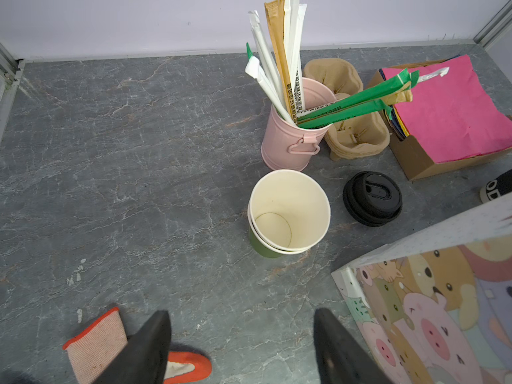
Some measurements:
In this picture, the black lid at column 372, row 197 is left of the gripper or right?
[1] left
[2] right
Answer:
[2] right
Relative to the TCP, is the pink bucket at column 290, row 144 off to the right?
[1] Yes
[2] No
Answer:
[1] Yes
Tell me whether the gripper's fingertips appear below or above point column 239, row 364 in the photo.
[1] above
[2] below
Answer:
[1] above
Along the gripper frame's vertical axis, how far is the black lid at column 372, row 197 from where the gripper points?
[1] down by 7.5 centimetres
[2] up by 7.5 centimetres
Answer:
[1] down by 7.5 centimetres
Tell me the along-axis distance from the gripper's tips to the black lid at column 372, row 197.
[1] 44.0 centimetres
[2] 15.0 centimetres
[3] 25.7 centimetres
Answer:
[3] 25.7 centimetres
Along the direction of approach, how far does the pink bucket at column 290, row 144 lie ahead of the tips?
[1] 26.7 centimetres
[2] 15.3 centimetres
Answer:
[1] 26.7 centimetres
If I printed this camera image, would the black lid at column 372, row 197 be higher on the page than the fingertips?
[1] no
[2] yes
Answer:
[2] yes
